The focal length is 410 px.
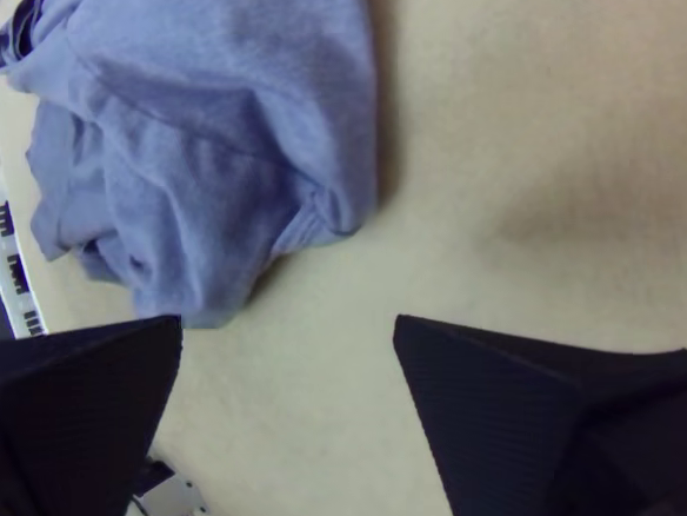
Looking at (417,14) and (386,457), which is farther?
(386,457)

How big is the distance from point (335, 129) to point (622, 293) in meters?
0.116

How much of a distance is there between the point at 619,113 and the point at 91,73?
0.222m

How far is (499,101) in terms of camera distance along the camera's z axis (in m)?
0.118

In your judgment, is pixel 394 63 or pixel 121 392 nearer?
pixel 121 392

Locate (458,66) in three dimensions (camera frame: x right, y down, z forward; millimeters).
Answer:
(40, -62, 121)

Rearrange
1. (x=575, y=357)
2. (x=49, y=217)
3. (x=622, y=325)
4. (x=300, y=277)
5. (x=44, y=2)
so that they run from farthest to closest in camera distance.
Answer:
1. (x=49, y=217)
2. (x=44, y=2)
3. (x=300, y=277)
4. (x=622, y=325)
5. (x=575, y=357)

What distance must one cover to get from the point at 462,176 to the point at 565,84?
4.8cm

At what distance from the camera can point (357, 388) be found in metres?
0.189

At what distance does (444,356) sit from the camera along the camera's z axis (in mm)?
88

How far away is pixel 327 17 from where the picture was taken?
4.76 inches

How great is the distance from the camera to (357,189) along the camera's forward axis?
0.467ft

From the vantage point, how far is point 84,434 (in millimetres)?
59

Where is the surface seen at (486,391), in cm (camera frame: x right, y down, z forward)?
(2.8, 2.6, 7.2)

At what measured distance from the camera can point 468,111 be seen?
0.125 metres

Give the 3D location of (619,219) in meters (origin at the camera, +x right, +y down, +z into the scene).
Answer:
(0.091, -0.010, 0.110)

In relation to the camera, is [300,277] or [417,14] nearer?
[417,14]

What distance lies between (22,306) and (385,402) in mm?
973

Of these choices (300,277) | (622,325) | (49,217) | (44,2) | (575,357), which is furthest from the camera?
(49,217)

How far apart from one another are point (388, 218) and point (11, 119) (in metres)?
0.522

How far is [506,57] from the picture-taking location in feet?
0.366

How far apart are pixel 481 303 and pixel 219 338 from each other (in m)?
0.158

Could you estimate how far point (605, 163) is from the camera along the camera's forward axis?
107 millimetres
